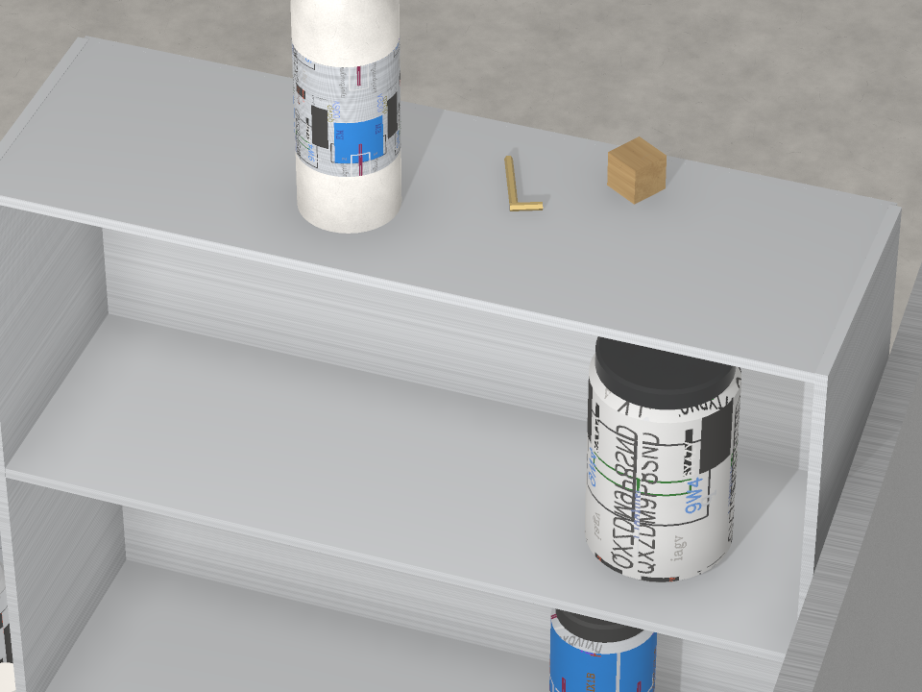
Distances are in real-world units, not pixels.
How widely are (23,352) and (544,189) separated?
0.349 m

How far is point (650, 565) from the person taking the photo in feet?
7.685

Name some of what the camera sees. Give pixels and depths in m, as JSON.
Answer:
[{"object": "jar", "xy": [660, 460], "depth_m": 2.291}]

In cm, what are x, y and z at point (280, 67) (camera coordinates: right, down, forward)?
(-22.7, -35.1, 505.1)

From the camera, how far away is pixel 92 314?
2527 millimetres

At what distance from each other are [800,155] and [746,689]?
239.6 centimetres

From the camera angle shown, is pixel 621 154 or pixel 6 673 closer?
pixel 621 154

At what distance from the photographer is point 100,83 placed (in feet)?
7.826

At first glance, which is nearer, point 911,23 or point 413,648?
point 413,648

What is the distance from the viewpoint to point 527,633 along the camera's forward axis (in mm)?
2602

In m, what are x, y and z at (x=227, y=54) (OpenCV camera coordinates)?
(-0.296, -0.369, 5.074)

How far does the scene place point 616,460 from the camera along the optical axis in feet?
7.559

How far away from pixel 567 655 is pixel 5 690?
0.442 meters

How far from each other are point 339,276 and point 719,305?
214mm

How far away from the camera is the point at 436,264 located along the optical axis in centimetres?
225.0

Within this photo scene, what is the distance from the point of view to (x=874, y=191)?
190.94 inches

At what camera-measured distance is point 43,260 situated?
2.426m

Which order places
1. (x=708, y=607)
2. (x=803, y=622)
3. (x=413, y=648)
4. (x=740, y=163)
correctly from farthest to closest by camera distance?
(x=740, y=163), (x=413, y=648), (x=708, y=607), (x=803, y=622)
